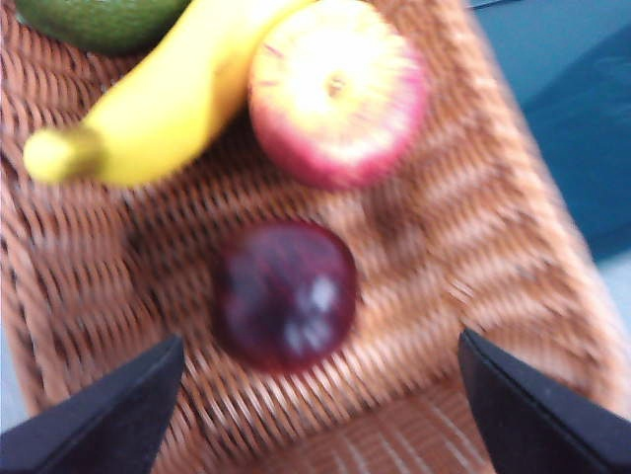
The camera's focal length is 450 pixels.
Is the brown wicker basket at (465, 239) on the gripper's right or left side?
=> right
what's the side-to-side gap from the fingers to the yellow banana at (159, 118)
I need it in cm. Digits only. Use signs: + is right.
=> -6.0
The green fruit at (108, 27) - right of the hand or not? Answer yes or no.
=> No.
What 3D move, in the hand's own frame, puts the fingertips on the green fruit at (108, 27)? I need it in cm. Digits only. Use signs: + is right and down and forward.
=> -8.9, -8.7, 9.9
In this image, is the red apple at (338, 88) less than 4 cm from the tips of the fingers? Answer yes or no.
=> No.
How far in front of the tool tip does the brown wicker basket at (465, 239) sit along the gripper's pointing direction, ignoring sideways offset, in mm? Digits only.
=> 81
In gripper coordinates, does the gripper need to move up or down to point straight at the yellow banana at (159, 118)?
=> up
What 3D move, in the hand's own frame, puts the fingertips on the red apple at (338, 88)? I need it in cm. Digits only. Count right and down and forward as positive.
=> 0.5, -6.5, 6.4
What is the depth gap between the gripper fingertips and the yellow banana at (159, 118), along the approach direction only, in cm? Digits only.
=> 6.3
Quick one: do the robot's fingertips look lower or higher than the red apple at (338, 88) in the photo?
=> Lower.
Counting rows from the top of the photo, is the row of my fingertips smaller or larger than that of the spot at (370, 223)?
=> Larger.
